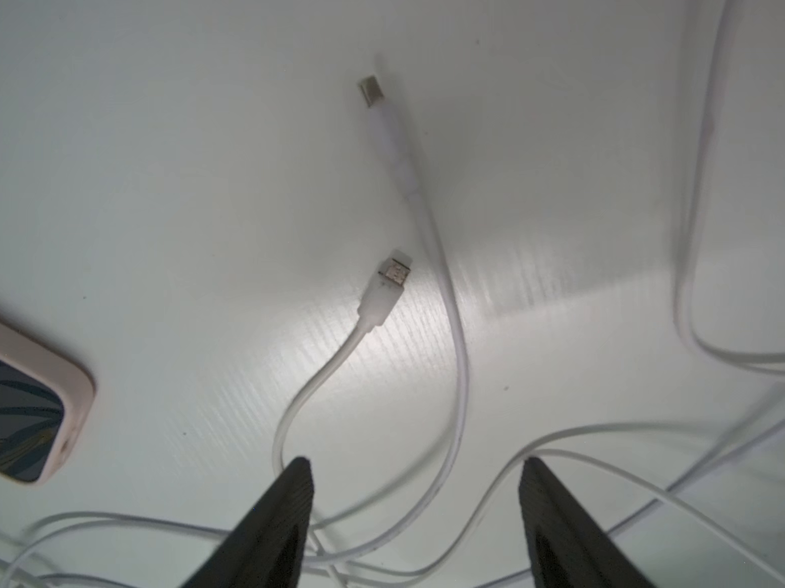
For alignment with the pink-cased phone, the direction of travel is left.
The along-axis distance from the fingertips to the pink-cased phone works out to 4.5 cm.
